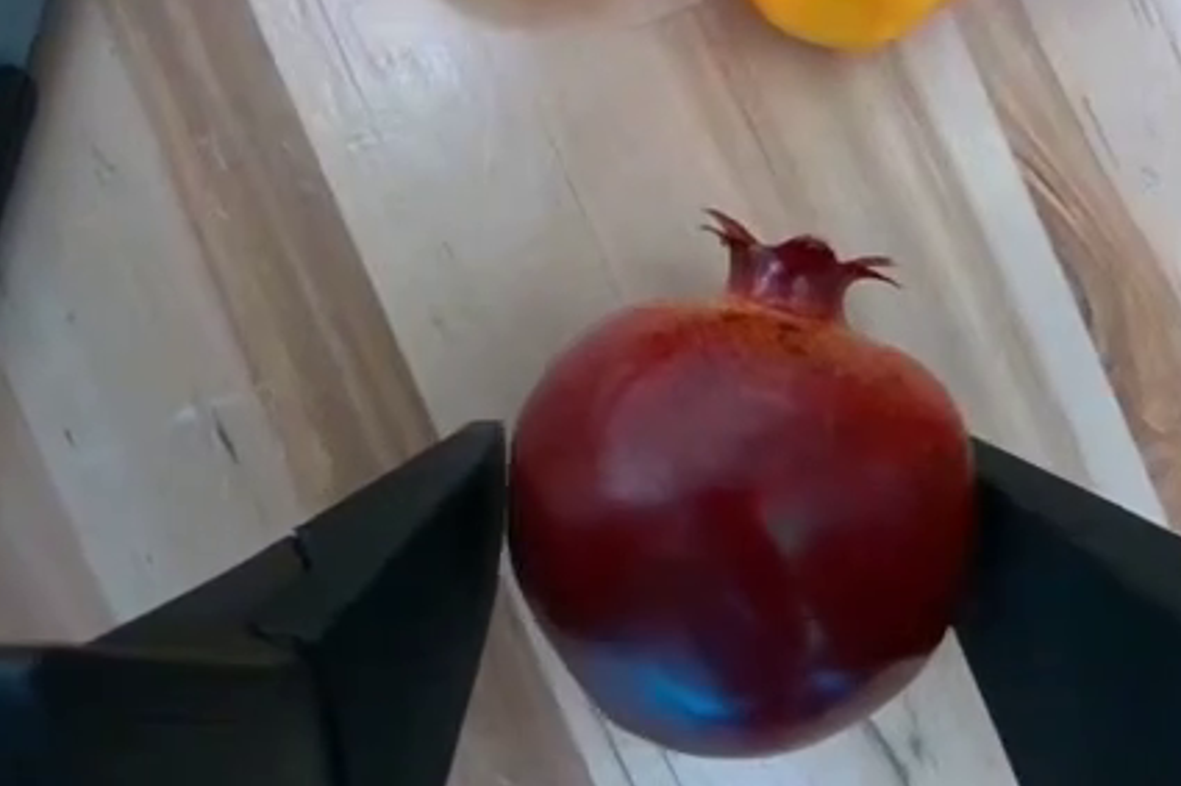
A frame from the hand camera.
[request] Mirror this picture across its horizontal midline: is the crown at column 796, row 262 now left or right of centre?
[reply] right
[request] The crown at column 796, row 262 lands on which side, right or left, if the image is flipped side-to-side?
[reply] left
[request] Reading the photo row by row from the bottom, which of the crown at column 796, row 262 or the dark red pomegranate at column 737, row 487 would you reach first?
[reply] the dark red pomegranate
